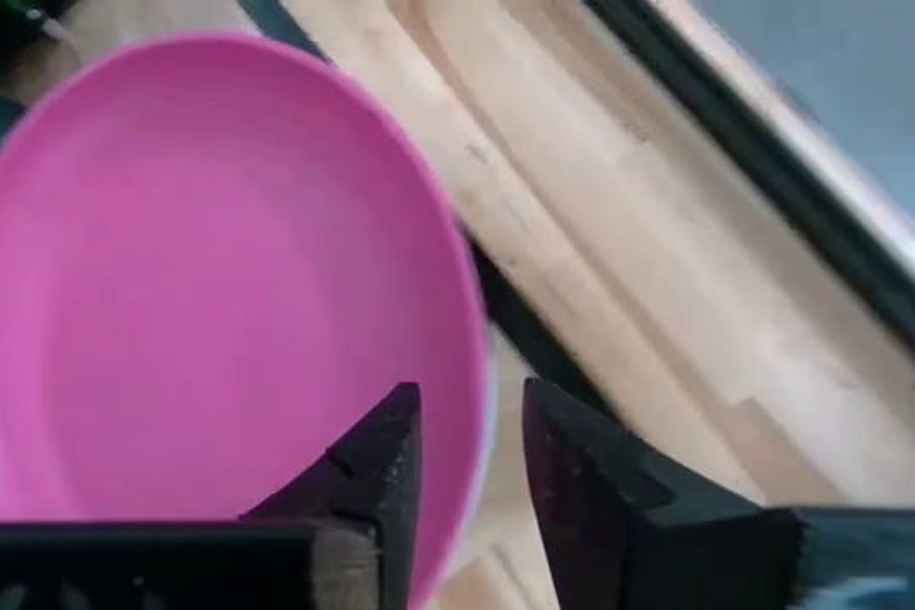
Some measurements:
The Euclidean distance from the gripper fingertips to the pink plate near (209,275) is 5 in.
